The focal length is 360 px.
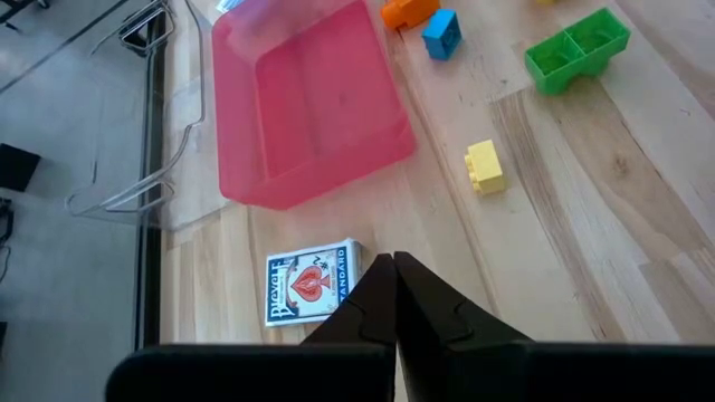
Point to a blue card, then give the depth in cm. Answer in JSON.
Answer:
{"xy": [312, 283], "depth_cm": 32.1}

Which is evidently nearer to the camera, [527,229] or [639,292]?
[639,292]

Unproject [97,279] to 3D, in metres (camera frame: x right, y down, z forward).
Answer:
(-1.394, 0.400, 1.897)

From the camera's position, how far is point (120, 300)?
5.845 feet

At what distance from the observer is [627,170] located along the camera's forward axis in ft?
0.86

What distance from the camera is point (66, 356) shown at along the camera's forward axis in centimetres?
181.4

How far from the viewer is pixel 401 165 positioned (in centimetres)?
34.1

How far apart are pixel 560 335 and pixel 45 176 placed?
3.16 metres

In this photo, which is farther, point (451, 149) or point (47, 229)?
point (47, 229)

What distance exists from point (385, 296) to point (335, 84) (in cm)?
36.9

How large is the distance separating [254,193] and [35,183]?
3020mm

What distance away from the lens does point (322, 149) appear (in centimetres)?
38.7

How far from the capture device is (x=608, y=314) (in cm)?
24.0

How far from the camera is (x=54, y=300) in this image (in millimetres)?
1986

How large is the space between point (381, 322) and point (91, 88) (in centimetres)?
324.6

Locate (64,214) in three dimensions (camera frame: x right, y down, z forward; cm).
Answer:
(-182.8, 6.5, 220.5)

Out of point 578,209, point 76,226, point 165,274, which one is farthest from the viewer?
point 76,226

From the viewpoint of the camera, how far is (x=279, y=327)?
13.36 inches
